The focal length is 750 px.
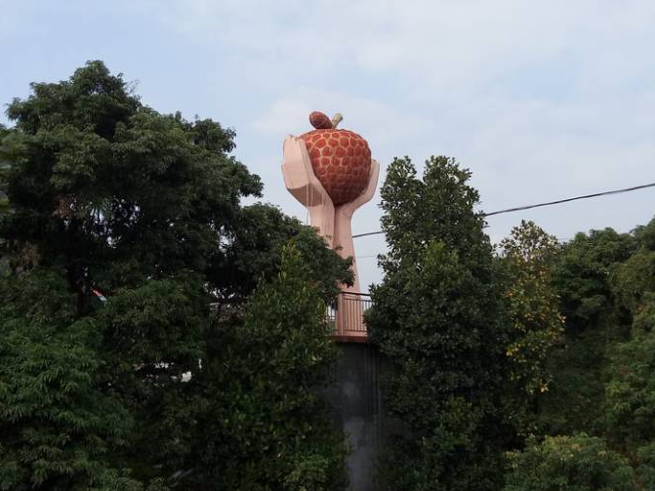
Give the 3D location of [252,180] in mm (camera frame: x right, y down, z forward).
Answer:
(-1093, -961, 11058)

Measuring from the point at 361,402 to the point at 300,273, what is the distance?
2977 millimetres

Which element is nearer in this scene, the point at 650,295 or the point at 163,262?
the point at 163,262

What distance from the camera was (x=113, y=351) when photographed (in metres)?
8.49

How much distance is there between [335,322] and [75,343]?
4.62m

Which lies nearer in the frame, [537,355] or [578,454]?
[578,454]

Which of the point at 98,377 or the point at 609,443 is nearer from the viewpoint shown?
the point at 98,377

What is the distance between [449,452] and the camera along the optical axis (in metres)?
10.1

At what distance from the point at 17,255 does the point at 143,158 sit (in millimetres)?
1991

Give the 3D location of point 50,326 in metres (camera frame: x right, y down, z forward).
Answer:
(-2.85, 0.83, 7.99)

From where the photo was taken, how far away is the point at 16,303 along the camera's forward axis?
819cm

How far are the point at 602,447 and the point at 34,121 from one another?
744 centimetres

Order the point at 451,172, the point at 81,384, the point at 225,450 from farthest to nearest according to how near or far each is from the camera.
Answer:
the point at 451,172
the point at 225,450
the point at 81,384

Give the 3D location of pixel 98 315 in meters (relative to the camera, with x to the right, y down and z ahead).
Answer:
(-2.49, 0.76, 8.39)

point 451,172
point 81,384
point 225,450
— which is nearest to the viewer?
point 81,384

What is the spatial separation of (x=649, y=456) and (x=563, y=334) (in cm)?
491

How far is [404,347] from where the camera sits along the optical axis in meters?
10.7

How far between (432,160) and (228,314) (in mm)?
3906

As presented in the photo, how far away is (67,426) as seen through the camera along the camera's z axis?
731cm

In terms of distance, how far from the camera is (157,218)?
9152 millimetres

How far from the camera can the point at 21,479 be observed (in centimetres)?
705

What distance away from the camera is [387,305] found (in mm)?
11091

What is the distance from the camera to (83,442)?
739 centimetres
